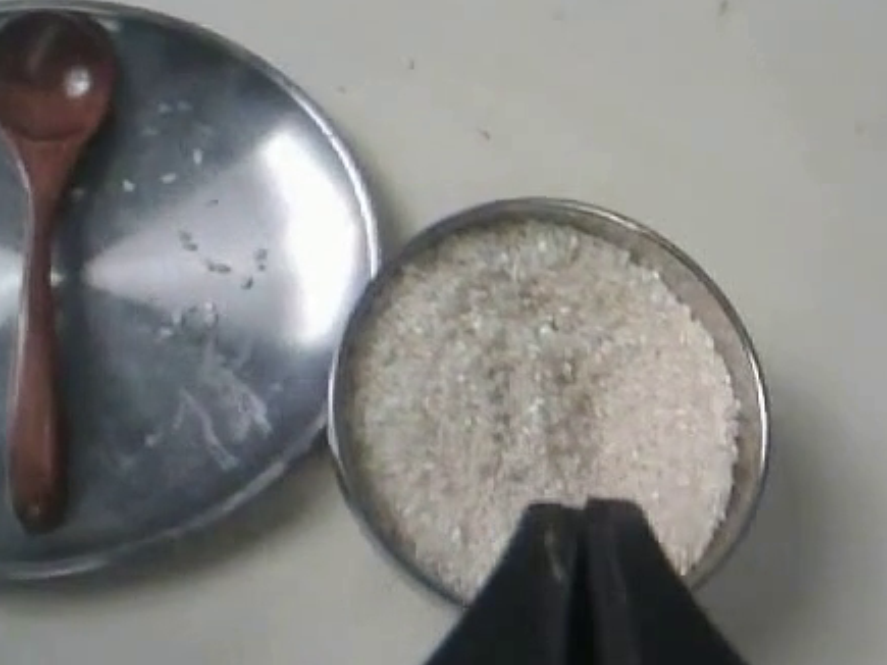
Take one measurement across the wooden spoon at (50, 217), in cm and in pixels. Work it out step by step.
Real size ≈ 17.7 cm
Edges: (50, 13), (50, 529)
Apparent size = 529 − 13 = 516 px
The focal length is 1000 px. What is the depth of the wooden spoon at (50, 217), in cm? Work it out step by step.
Depth = focal length × real size / apparent size = 1000 × 17.7 / 516 = 34.3 cm
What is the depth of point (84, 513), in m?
0.310
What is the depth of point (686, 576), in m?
0.298
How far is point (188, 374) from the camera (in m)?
0.337
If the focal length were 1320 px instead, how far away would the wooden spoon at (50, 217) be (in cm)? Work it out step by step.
Depth = focal length × real size / apparent size = 1320 × 17.7 / 516 = 45.3 cm
